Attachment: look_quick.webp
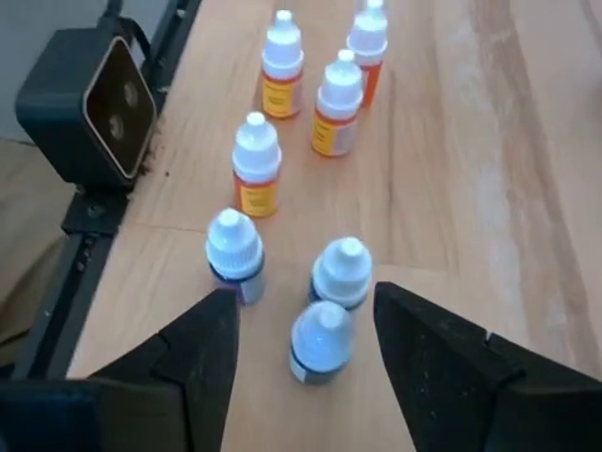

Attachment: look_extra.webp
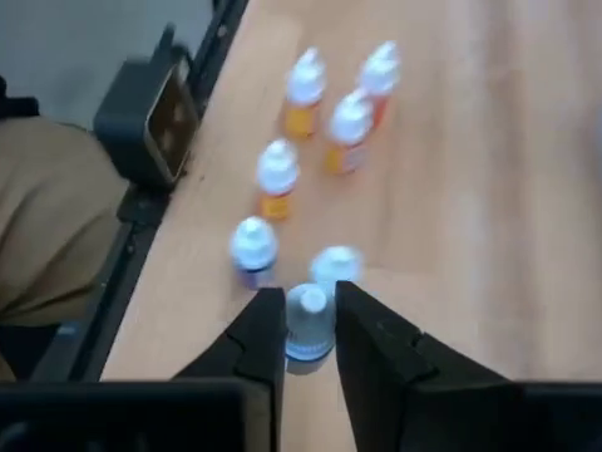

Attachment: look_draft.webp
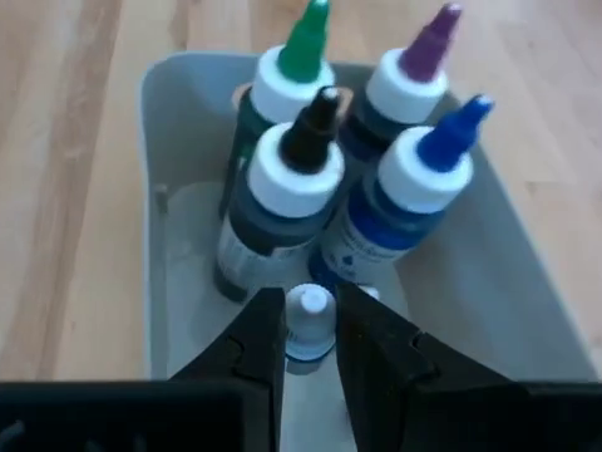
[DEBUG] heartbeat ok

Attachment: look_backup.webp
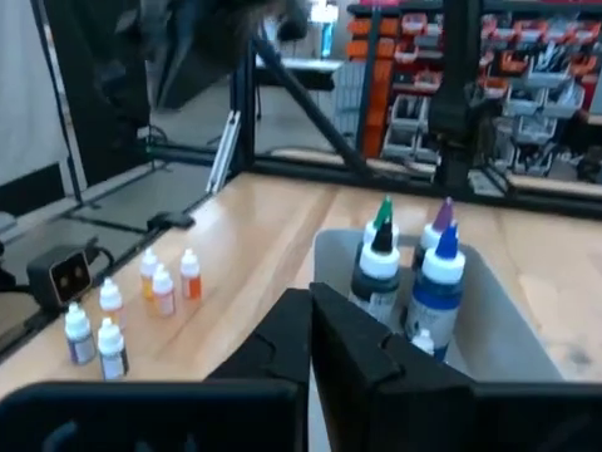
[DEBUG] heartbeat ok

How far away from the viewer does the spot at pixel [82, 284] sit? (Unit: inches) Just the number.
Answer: 14.5
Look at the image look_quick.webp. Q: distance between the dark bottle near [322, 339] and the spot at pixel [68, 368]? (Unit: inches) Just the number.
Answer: 3.7
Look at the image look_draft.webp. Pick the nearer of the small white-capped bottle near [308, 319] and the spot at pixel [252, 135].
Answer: small white-capped bottle near [308, 319]
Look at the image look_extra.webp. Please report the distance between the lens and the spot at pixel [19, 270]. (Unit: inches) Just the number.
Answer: 16.6
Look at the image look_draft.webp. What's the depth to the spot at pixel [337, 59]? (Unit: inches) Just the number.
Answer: 12.1
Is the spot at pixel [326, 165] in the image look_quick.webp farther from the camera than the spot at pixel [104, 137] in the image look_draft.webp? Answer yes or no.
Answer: No
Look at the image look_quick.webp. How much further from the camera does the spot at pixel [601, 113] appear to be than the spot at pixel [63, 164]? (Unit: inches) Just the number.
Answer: 2.5
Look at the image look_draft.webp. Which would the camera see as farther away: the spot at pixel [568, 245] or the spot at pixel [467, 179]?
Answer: spot at pixel [568, 245]
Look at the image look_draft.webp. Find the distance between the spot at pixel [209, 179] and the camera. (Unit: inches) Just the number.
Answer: 8.3
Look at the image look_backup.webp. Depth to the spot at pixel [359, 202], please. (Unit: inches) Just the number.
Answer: 24.9
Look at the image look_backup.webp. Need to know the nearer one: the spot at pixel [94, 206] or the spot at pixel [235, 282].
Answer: spot at pixel [235, 282]
